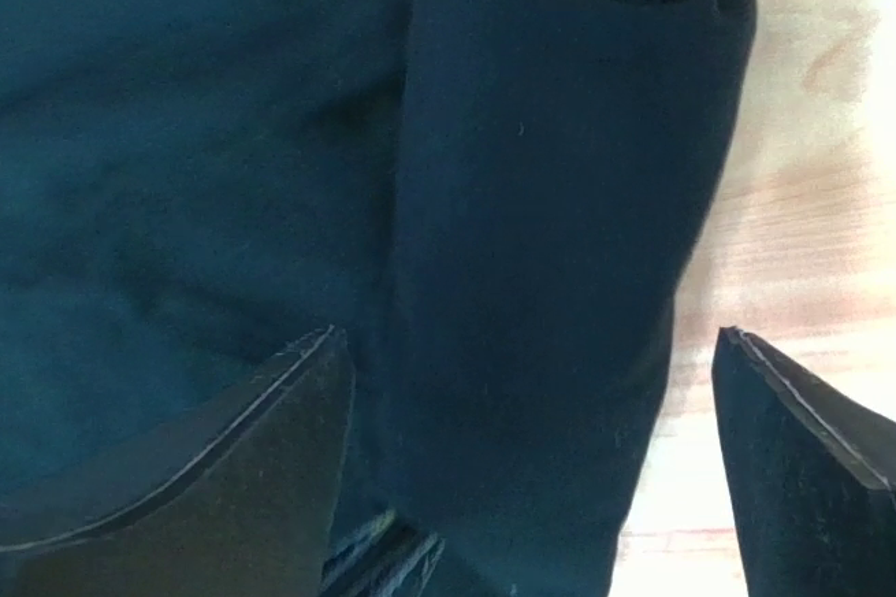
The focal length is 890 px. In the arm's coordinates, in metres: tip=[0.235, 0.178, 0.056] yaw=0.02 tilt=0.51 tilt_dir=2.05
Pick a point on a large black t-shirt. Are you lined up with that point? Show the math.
Large black t-shirt: at (127, 112)
Where the gripper would land: (546, 315)
Gap right in the picture ~ -0.092 m
Gap up in the picture ~ 0.028 m
Picture right, in the arm's axes = (cos(yaw), sin(yaw)) = (cos(0.02), sin(0.02)) = (1.000, 0.020)
Picture up, in the arm's axes = (-sin(yaw), cos(yaw)) = (-0.020, 1.000)
Move = gap right * picture right + gap up * picture up = -0.092 * (1.000, 0.020) + 0.028 * (-0.020, 1.000) = (-0.093, 0.026) m
Goal = tip + move = (0.235, 0.178) + (-0.093, 0.026) = (0.142, 0.204) m
Distance to move = sqrt((-0.093)**2 + 0.026**2) = 0.097 m
Lined up (within 0.02 m)? 0.097 >= 0.02, so no
